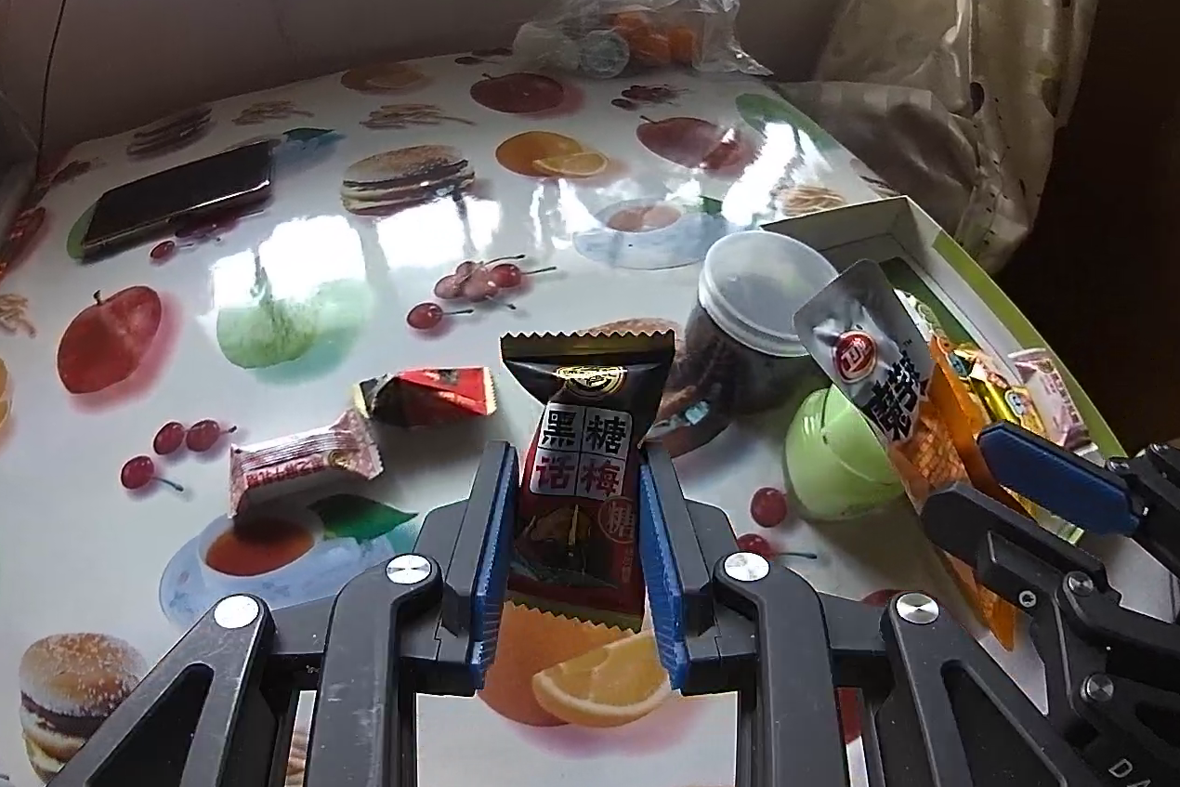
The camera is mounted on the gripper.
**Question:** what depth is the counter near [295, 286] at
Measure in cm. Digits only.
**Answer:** 28.1

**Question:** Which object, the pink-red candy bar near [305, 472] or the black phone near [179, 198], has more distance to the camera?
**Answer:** black phone

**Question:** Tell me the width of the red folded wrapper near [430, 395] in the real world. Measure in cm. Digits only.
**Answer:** 2.4

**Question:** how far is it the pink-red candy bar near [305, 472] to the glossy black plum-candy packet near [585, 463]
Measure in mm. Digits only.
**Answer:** 138

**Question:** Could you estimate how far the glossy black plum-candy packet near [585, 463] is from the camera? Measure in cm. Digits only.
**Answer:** 11.2

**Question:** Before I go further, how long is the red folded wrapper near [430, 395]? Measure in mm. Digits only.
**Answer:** 54

